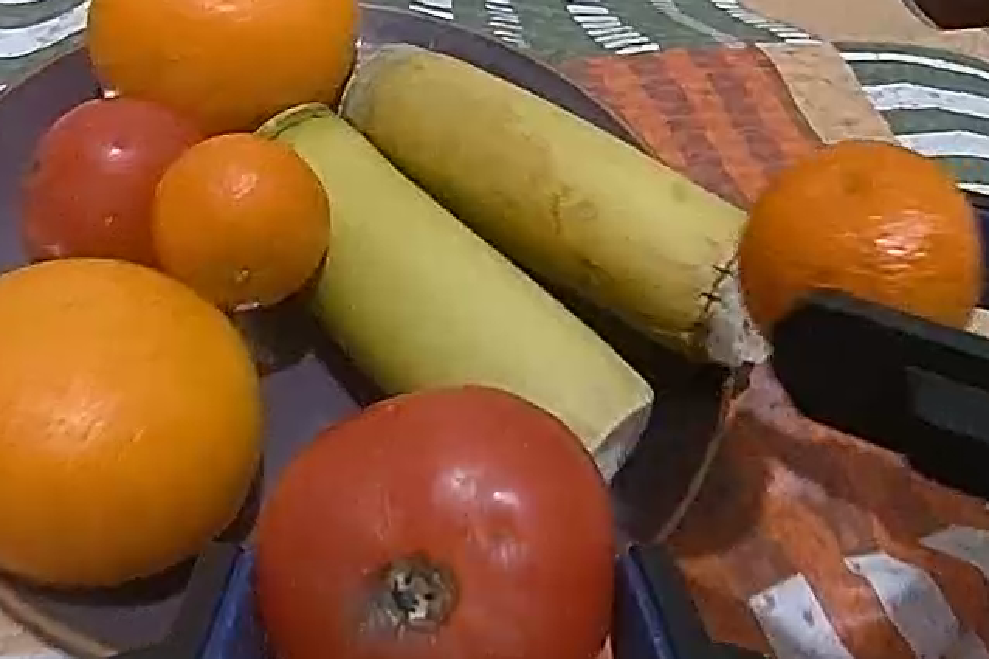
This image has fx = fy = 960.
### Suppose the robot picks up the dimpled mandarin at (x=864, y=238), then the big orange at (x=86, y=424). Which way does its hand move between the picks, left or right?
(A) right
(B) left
B

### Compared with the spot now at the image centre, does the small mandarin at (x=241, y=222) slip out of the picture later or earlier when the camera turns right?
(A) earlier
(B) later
A

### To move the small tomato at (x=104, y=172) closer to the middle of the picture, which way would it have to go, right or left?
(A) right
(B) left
A

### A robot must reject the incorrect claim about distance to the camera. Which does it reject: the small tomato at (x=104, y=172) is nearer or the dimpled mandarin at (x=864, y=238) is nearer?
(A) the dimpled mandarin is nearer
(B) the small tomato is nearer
B

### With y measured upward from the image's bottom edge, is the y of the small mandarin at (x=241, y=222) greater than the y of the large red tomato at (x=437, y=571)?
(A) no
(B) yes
B

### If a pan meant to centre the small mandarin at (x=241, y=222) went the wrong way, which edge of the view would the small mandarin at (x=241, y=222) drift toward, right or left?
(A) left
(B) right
A

